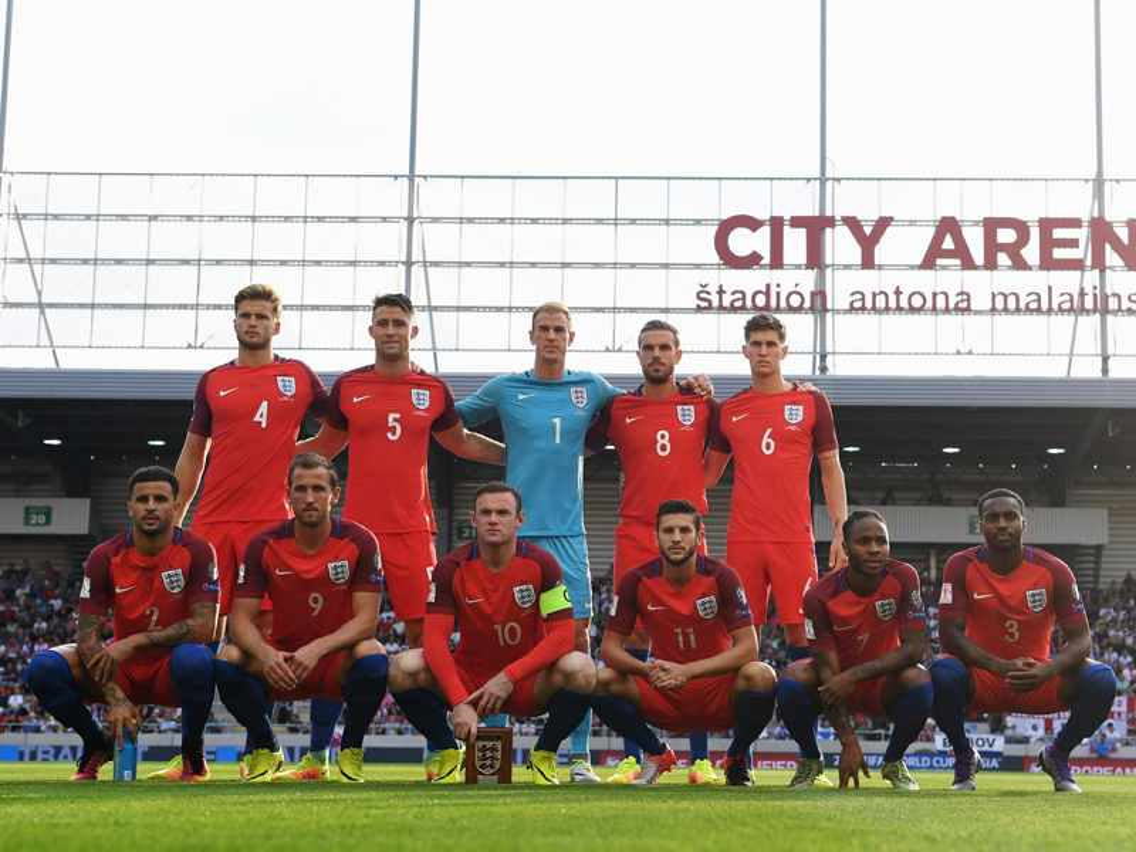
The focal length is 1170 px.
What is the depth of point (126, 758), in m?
5.48
